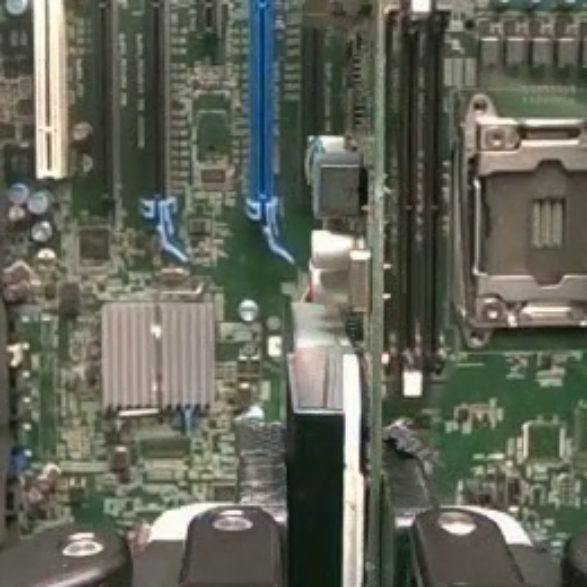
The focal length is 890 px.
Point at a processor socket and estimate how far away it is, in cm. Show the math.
Position in the image: (547, 251)
Edges: (547, 120), (547, 326)
Size in pixels = 326 − 120 = 206 px
Real size ≈ 8.3 cm
Depth = focal length × real size ÷ size in pixels = 890 × 8.3 ÷ 206 = 35.9 cm
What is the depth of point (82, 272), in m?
0.356
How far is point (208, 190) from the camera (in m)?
0.356
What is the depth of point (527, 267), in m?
0.360
